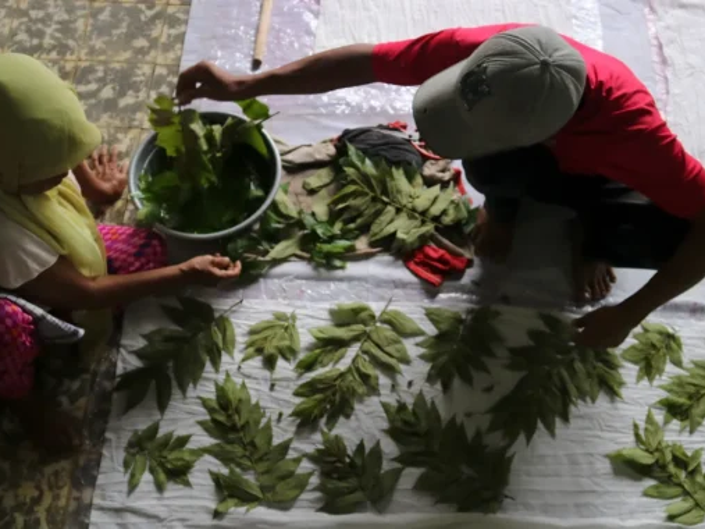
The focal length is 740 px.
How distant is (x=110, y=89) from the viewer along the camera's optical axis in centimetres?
174

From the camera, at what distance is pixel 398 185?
5.16ft

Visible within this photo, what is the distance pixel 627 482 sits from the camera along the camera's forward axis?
4.47 ft

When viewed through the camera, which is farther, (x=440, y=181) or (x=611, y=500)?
(x=440, y=181)

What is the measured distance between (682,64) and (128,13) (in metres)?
1.37

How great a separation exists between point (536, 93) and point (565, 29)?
95 cm

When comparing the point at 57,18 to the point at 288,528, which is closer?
the point at 288,528

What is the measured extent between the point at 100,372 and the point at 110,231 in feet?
0.91

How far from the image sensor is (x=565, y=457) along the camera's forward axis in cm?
138

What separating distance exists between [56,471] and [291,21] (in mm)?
1155

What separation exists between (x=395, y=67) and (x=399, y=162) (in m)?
0.34

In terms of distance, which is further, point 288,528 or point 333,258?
point 333,258

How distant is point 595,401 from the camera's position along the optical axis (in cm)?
142

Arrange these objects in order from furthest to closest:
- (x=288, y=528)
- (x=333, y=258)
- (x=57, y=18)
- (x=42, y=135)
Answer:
(x=57, y=18) > (x=333, y=258) > (x=288, y=528) > (x=42, y=135)

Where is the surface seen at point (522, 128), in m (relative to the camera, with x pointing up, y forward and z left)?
(0.19, 1.02, -0.23)

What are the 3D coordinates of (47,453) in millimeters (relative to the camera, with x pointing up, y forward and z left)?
(-348, 1367, 563)

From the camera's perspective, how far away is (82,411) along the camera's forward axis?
1.41 metres

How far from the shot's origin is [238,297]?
1506 millimetres

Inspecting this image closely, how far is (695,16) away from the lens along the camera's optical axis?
1.88m

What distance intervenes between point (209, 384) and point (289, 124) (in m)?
0.64

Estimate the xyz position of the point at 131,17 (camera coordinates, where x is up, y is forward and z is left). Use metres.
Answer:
(0.62, 1.85, 0.55)

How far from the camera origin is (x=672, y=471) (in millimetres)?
1360

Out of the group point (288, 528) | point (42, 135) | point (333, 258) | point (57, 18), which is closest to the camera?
point (42, 135)
